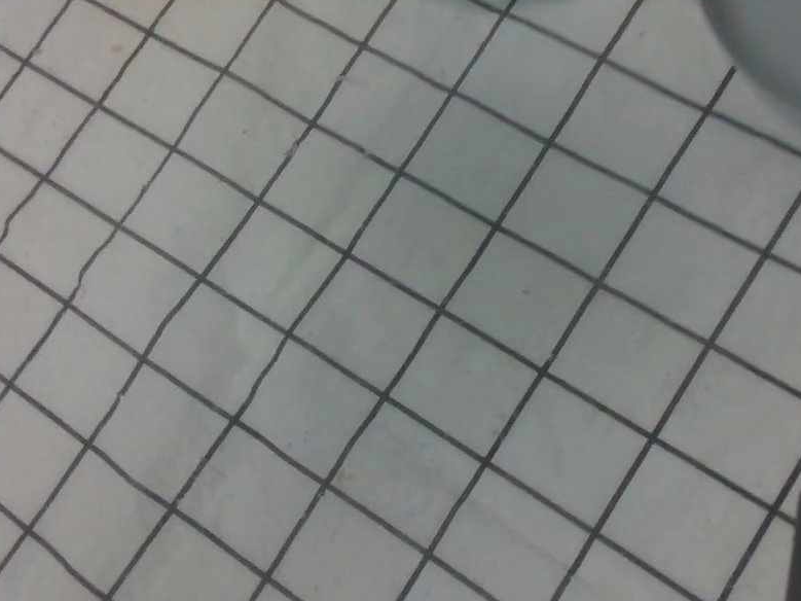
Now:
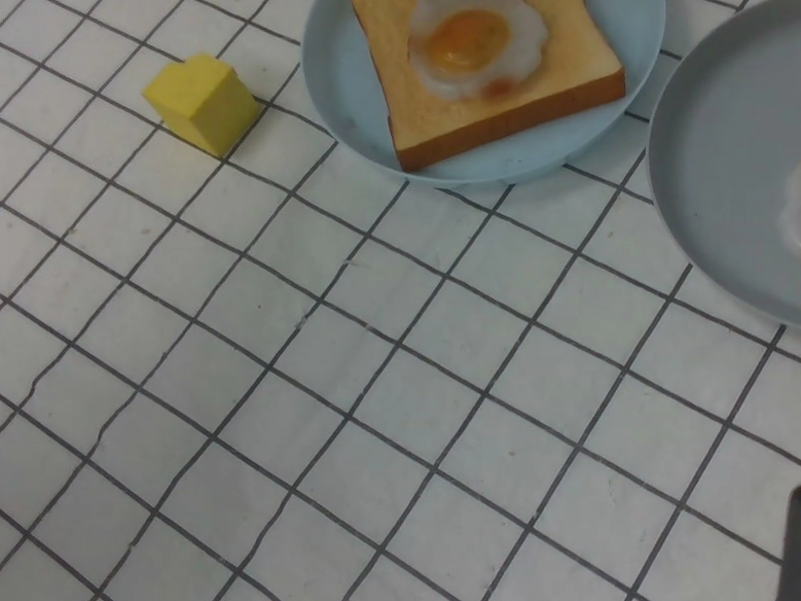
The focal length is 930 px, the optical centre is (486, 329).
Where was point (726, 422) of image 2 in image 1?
[764, 252]
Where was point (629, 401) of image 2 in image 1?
[657, 231]
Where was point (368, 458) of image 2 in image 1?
[369, 299]
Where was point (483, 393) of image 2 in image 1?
[495, 226]
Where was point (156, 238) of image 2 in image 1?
[129, 56]
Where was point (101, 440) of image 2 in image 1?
[82, 284]
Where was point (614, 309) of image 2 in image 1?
[642, 125]
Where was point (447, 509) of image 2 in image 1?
[455, 353]
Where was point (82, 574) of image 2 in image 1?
[70, 425]
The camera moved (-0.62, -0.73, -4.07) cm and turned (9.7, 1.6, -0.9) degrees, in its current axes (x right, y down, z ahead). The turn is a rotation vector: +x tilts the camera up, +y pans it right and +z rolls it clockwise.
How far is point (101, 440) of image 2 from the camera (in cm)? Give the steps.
Same point in image 1: (82, 284)
Lens distortion: small
Without the rotation = (82, 284) rotated by (-9.7, -1.6, 0.9) degrees = (48, 436)
Disparity in x = 48 − 101 = -53 px
Pixels from centre = 48 − 486 = -438 px
Depth = (focal length × move right − pixels from centre × move ahead) ÷ disparity = (930 × (-0.62) − (-438) × (-4.07)) ÷ (-53) = (-576.6 − 1782.66) ÷ (-53) = -2359.26 ÷ (-53) = 44.5 cm
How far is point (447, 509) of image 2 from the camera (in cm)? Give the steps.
Same point in image 1: (455, 353)
Lens distortion: small
Without the rotation = (455, 353) rotated by (-9.7, -1.6, 0.9) degrees = (426, 512)
Disparity in x = 426 − 447 = -21 px
Pixels from centre = 426 − 486 = -60 px
Depth = (focal length × move right − pixels from centre × move ahead) ÷ disparity = (930 × (-0.62) − (-60) × (-4.07)) ÷ (-21) = (-576.6 − 244.2) ÷ (-21) = -820.8 ÷ (-21) = 39.1 cm
